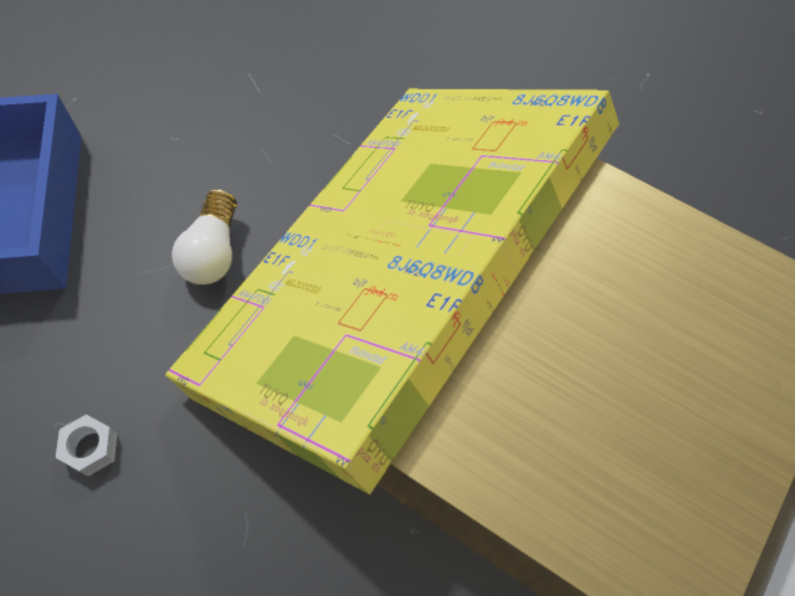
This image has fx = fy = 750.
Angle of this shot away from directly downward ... 26 degrees
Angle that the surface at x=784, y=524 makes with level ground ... 90 degrees
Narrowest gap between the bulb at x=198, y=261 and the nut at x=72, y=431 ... 57 mm
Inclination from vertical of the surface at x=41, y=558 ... 90 degrees
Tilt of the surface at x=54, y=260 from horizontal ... 90 degrees
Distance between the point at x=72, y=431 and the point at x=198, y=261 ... 69 mm
